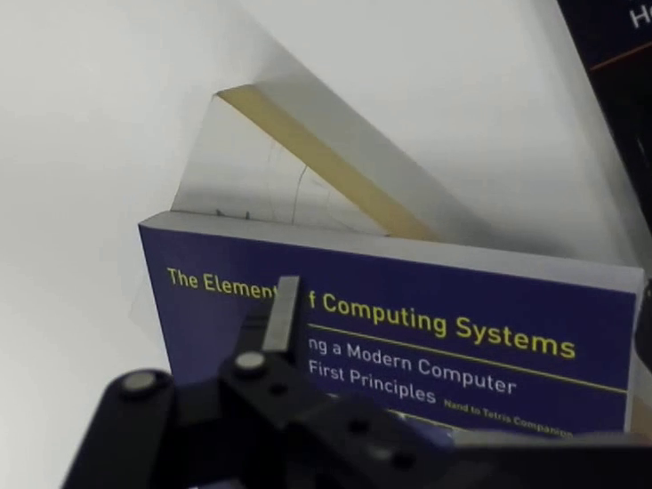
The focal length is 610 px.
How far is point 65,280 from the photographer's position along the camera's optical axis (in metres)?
0.39

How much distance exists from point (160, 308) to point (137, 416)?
0.19 meters

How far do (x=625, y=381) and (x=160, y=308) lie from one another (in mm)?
199

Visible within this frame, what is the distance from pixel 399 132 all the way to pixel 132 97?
0.478 feet

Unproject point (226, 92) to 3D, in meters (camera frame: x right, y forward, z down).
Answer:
(-0.041, 0.252, -0.063)

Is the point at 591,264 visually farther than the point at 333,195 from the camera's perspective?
No

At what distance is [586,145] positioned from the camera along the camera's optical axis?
0.20 metres

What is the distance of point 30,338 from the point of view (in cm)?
44.1

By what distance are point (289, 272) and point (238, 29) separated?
106 millimetres

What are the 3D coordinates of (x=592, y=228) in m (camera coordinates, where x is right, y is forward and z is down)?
(0.093, 0.209, -0.006)

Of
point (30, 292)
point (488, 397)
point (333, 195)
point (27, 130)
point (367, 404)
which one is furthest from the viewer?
point (30, 292)

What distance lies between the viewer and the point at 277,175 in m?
0.25

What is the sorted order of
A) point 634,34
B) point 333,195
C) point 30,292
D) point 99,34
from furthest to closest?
point 30,292 > point 99,34 > point 333,195 > point 634,34

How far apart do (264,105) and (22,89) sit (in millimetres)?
173

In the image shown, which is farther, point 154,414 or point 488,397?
point 488,397

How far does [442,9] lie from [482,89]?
3.1 centimetres

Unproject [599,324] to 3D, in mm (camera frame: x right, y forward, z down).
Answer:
(83, 182, 24)

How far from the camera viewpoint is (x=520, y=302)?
192 millimetres

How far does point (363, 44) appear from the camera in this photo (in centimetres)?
22.9

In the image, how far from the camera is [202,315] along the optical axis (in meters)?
0.28

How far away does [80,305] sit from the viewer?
1.291ft

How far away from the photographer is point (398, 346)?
224mm
